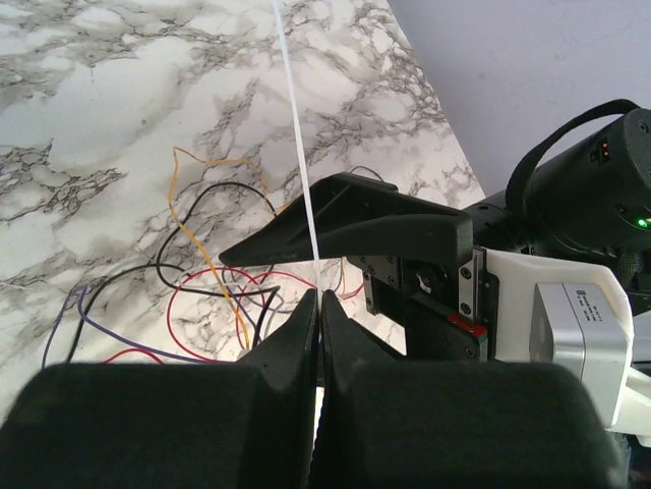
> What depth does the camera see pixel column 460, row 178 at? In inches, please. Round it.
27 inches
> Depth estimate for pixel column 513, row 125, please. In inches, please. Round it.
29 inches
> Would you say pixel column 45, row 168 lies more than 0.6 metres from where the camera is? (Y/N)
N
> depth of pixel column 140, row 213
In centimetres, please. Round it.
34 centimetres
